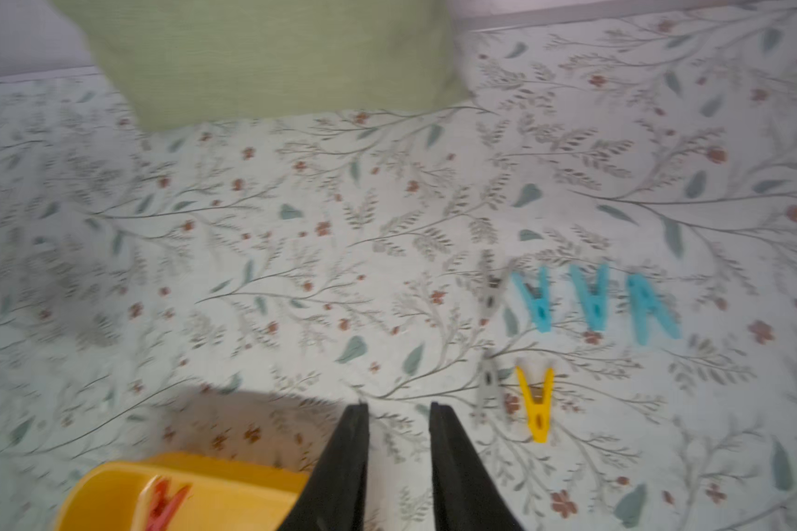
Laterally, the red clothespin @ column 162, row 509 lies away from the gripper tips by 8.8 inches to the left.
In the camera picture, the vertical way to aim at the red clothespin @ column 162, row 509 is down.
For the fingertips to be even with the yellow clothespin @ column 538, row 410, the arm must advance 4.4 inches.
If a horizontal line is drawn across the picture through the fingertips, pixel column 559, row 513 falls below it.
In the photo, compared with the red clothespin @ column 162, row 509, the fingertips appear higher.
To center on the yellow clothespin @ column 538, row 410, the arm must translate right.
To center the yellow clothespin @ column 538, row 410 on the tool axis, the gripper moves 4.5 inches to the right and 5.5 inches down.
